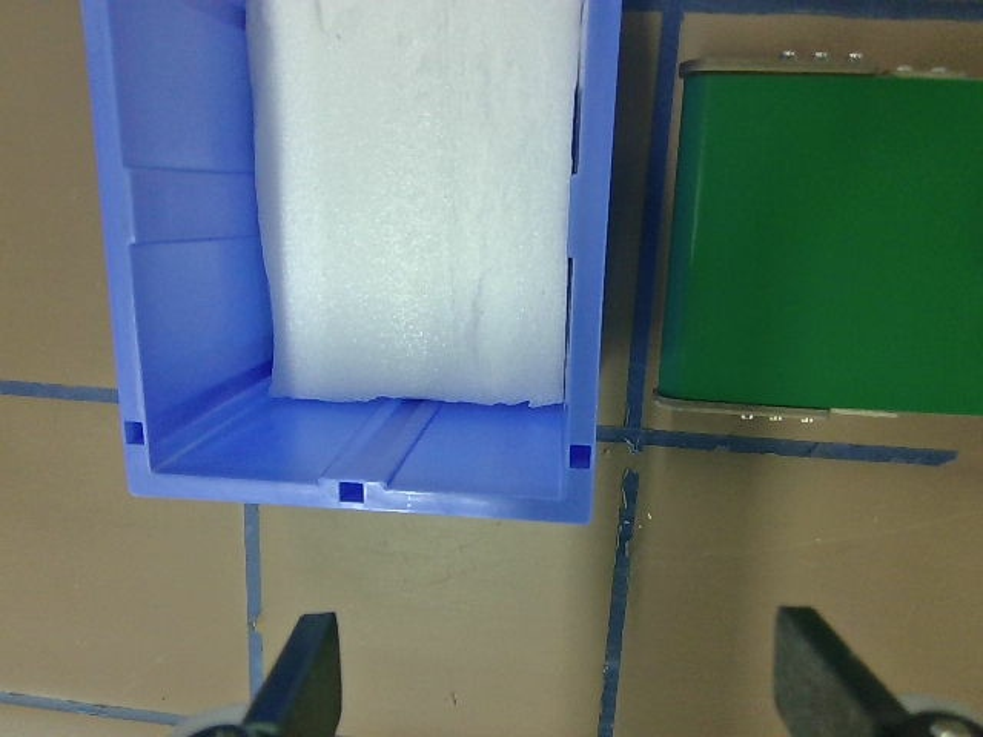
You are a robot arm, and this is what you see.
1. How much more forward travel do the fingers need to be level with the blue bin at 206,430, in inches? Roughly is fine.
~7 inches
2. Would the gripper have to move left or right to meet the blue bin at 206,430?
Left
